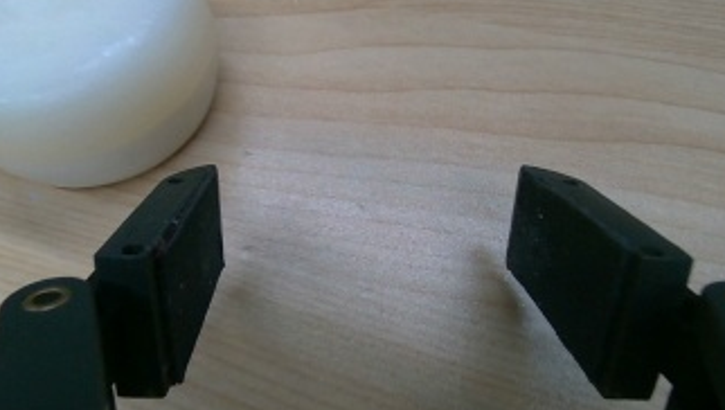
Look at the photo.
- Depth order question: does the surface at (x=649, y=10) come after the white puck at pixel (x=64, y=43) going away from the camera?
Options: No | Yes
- Yes
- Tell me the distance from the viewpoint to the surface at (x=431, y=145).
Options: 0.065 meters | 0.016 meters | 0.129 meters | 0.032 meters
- 0.129 meters
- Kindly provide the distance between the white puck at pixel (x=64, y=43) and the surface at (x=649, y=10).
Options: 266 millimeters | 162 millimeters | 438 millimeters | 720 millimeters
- 162 millimeters
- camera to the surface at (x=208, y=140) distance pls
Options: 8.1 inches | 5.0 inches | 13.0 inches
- 5.0 inches
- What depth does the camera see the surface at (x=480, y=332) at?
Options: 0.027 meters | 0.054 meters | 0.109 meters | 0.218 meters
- 0.109 meters
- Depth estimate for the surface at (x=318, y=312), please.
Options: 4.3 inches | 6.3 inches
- 4.3 inches
